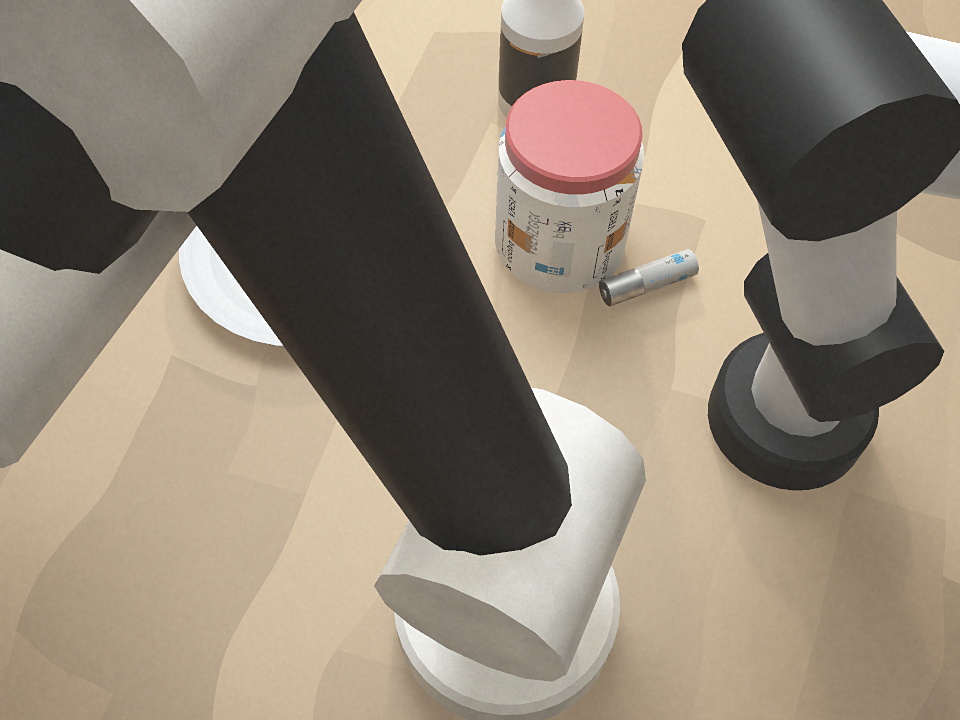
The range from the camera to pixel x=573, y=621 is 44.1 centimetres.
In this image, the depth of the battery located at x=648, y=277 is roughly 69.0 centimetres.
The depth gap between pixel x=662, y=587 and the farther pixel x=205, y=256 is 10.0 centimetres.
The offset in depth of pixel x=677, y=517 relative to pixel x=287, y=255 is 32.0 centimetres.
